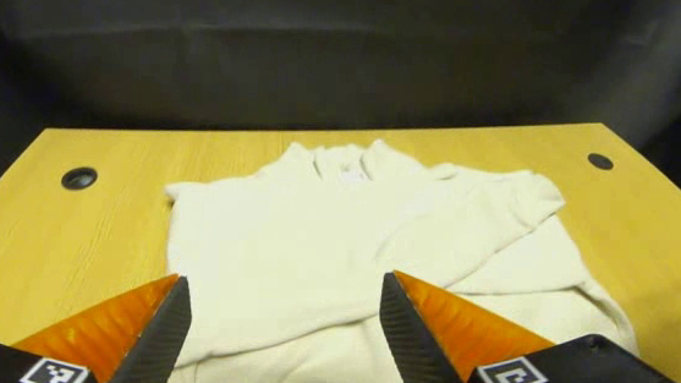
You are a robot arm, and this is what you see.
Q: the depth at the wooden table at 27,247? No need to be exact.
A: 32 cm
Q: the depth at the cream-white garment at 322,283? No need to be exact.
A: 34 cm
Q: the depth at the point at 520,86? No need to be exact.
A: 62 cm
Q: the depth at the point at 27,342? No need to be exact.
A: 8 cm
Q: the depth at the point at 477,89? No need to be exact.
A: 61 cm
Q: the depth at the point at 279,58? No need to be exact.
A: 52 cm
